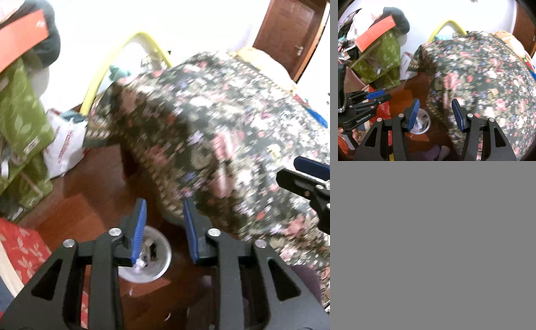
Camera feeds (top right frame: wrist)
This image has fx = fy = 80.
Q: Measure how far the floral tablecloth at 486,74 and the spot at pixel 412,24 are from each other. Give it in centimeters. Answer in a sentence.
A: The distance from the floral tablecloth at 486,74 to the spot at pixel 412,24 is 90.0 cm.
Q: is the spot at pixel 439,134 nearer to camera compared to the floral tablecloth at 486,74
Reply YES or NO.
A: NO
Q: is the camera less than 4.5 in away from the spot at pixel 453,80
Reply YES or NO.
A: NO
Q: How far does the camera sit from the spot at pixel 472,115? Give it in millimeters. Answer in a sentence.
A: The spot at pixel 472,115 is at a depth of 73 mm.
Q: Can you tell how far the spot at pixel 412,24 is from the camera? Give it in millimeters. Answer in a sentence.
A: In this image, the depth of the spot at pixel 412,24 is roughly 687 mm.
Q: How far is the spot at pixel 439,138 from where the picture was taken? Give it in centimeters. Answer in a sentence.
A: Relative to the camera, the spot at pixel 439,138 sits at a depth of 51.8 cm.
